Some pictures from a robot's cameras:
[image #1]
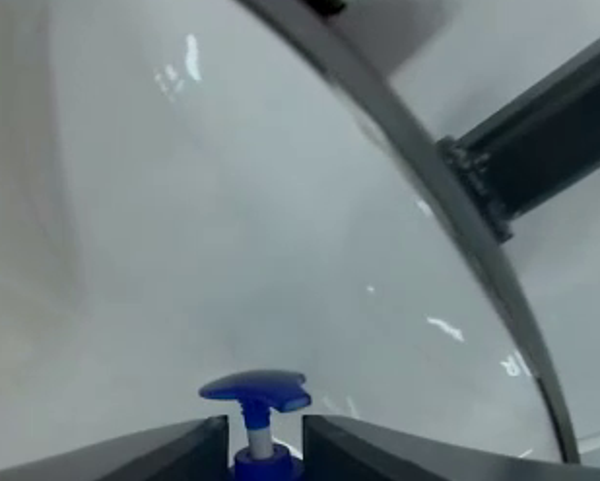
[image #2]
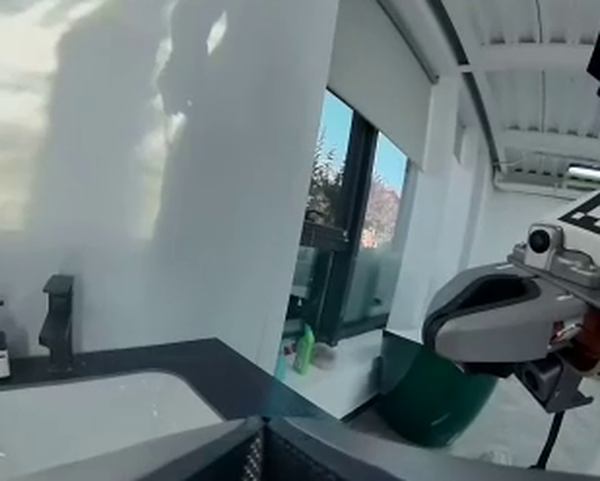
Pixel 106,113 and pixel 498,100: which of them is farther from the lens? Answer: pixel 498,100
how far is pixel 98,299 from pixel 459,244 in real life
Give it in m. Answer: 3.200
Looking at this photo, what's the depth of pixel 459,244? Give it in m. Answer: 2.936
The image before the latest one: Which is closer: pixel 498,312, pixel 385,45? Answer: pixel 498,312
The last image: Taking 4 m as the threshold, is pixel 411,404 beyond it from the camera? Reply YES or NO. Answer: NO.
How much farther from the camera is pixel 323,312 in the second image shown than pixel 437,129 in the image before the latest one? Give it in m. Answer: 1.554
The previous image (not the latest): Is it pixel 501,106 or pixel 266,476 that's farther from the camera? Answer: pixel 501,106
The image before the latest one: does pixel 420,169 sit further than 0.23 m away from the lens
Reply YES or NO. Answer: NO.
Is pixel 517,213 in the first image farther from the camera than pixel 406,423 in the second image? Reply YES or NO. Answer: NO.
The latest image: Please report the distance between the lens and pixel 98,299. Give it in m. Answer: 0.519
